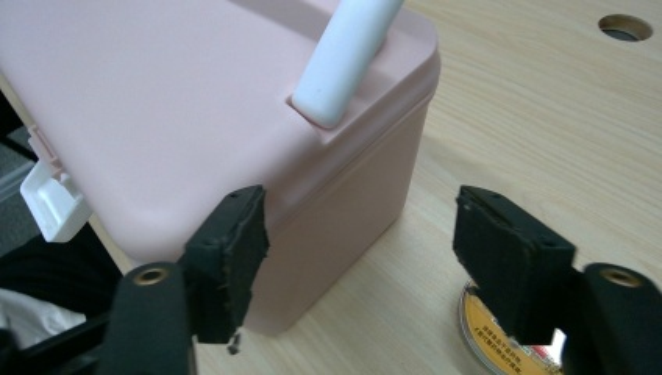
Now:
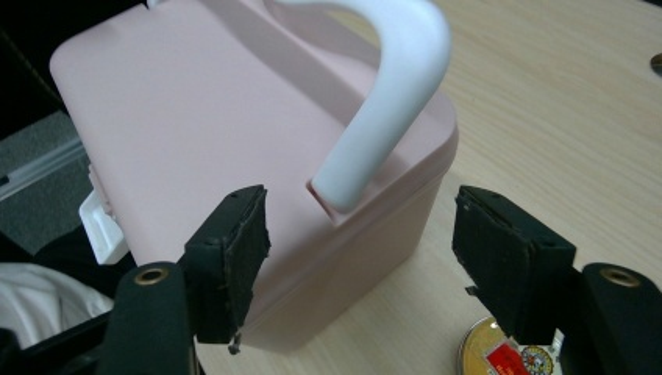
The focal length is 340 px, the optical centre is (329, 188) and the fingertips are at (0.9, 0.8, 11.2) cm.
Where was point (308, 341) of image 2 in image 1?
[298, 319]
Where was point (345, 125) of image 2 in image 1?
[319, 38]
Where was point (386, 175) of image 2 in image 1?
[370, 91]
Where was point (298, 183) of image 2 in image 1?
[277, 102]
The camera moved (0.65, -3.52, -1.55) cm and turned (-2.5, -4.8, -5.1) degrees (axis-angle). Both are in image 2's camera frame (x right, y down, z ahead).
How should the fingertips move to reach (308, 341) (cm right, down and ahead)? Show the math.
Match in image 1: (298, 319)
Lens distortion: small
Corrected for the turn = (298, 319) rotated by (2.5, 4.8, 5.1) degrees = (316, 300)
Disparity in y = 300 - 341 = -41 px
Pixels from centre = 300 - 188 = 112 px
Depth = (focal length * move down - pixels from centre * move ahead) / disparity = (340 * (-3.52) - 112 * (-1.55)) / (-41) = (-1196.8 - (-173.6)) / (-41) = -1023.2 / (-41) = 25.0 cm
Right of the camera = (x - centre x) * depth / focal length = (308 - 329) * 25.0 / 340 = -1.5 cm
Down from the camera = (y - centre y) * depth / focal length = (341 - 188) * 25.0 / 340 = 11.2 cm
Offset = (right, down, depth) - fingertips = (-1.5, 11.2, 25.0) - (0.9, 0.8, 11.2) = (-2.4, 10.4, 13.8) cm
Between the fingers? no
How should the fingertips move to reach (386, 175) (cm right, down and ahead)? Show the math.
Match in image 1: (370, 91)
Lens distortion: small
Corrected for the turn = (370, 91) rotated by (2.5, 4.8, 5.1) degrees = (409, 79)
Disparity in y = 79 - 175 = -96 px
Pixels from centre = 79 - 188 = -109 px
Depth = (focal length * move down - pixels from centre * move ahead) / disparity = (340 * (-3.52) - (-109) * (-1.55)) / (-96) = (-1196.8 - 168.95) / (-96) = -1365.75 / (-96) = 14.2 cm
Right of the camera = (x - centre x) * depth / focal length = (386 - 329) * 14.2 / 340 = 2.4 cm
Down from the camera = (y - centre y) * depth / focal length = (175 - 188) * 14.2 / 340 = -0.5 cm
Offset = (right, down, depth) - fingertips = (2.4, -0.5, 14.2) - (0.9, 0.8, 11.2) = (1.5, -1.3, 3.0) cm
Between the fingers? no
